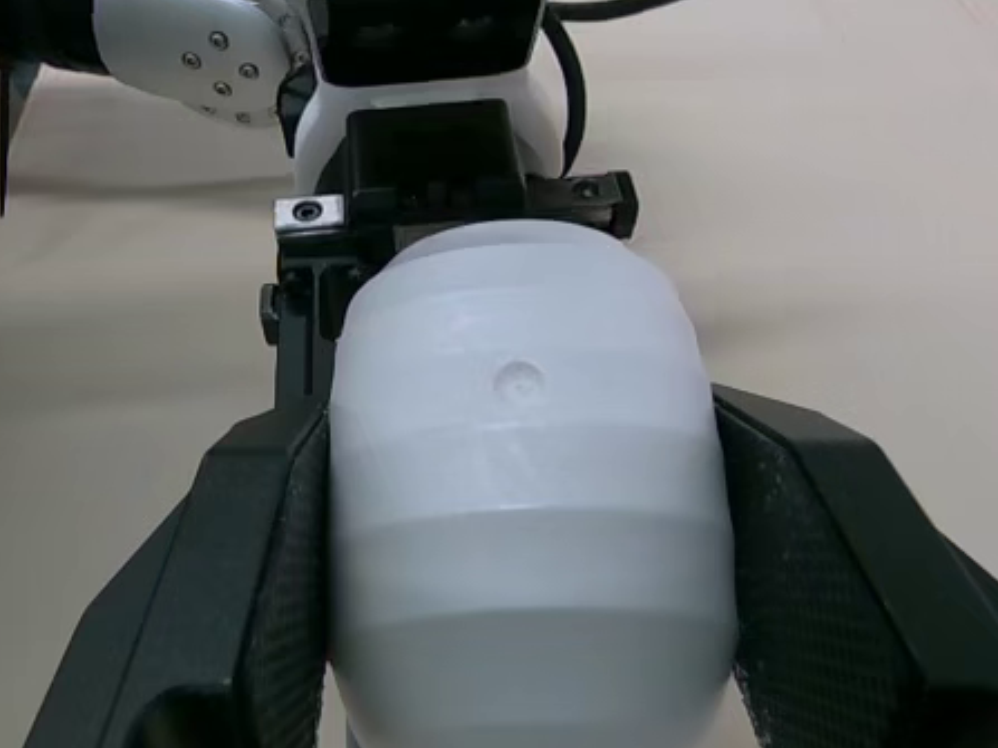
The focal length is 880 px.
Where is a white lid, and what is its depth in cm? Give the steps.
Position in the image: (519, 492)
Edges: (331, 542), (730, 520)
Size in pixels = sqrt((730 - 331)**2 + (542 - 520)**2) = 400 px
Physical size ~ 3.8 cm
Distance = focal length * physical size / size in pixels = 880 * 3.8 / 400 = 8.4 cm
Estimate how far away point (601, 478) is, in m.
0.077
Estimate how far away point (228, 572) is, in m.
0.064
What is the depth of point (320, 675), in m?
0.082
